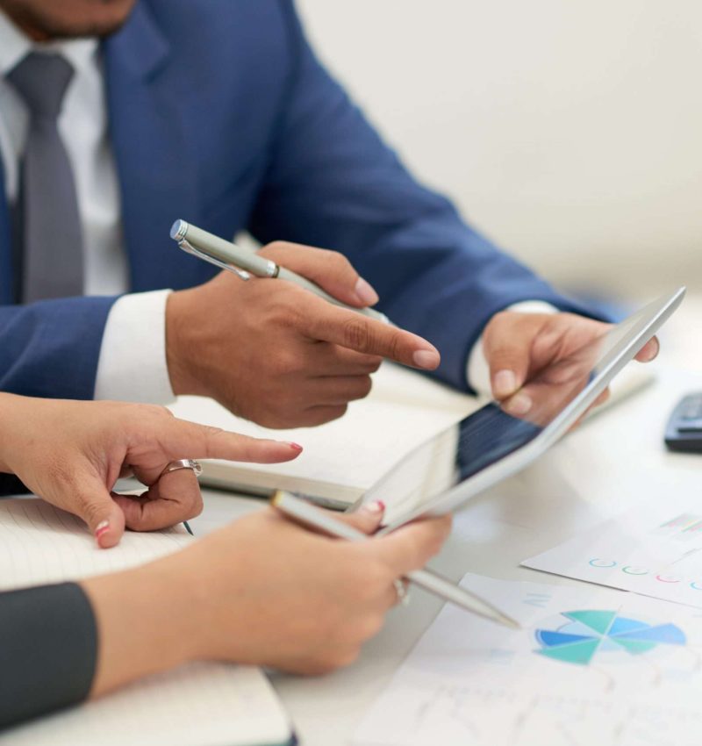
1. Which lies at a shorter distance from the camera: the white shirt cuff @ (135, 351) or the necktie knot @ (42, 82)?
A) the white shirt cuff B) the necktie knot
A
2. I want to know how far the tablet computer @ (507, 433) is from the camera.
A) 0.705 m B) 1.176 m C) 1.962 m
A
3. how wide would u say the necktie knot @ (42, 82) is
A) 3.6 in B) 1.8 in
B
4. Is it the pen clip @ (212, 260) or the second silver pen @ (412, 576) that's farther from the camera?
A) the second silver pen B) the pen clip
B
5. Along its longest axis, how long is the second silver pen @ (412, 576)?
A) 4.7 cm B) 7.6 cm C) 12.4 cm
C
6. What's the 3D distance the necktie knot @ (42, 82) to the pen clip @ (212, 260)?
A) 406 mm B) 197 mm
A
